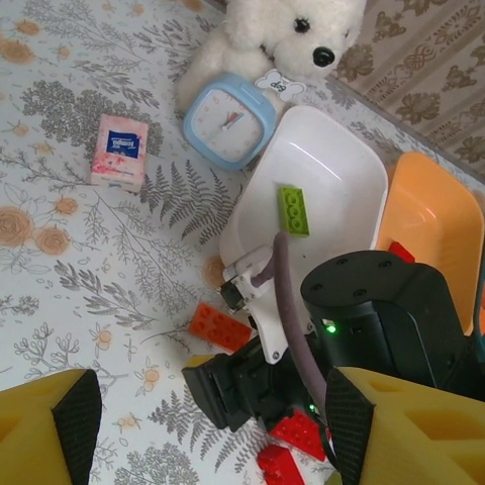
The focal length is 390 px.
**To start with the rightmost of the two items in the image, which should the arm pick up, the blue clock near (227, 121) or the small pink card near (118, 152)?
A) the blue clock
B) the small pink card**
A

**If every pixel's y is replaced by the image height minus y, which side of the white plush near (272, 30) does the small pink card near (118, 152) land on, right or left?
A) left
B) right**
A

**If a printer prints this photo starting from its bottom edge, which of the green brick near (291, 209) or the blue clock near (227, 121) gets printed first?
A) the green brick
B) the blue clock**
A

